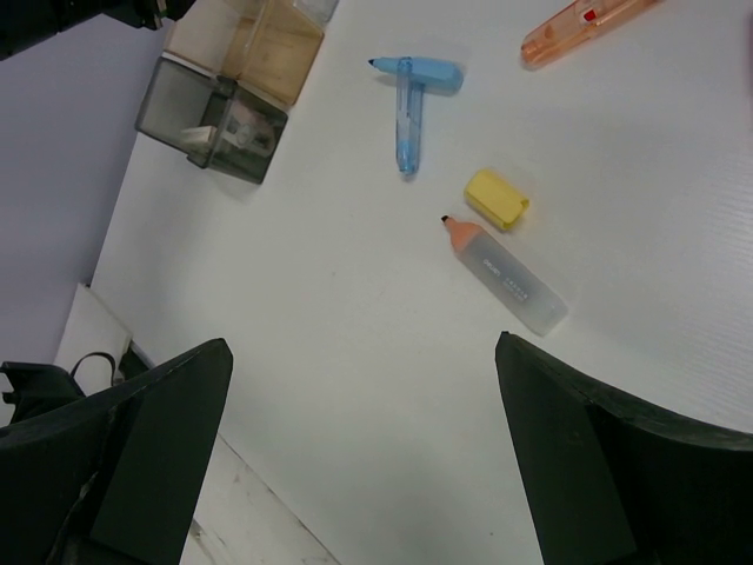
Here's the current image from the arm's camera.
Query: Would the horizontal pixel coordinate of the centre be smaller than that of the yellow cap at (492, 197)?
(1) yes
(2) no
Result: 1
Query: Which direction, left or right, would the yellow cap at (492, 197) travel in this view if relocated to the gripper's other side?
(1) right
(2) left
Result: 2
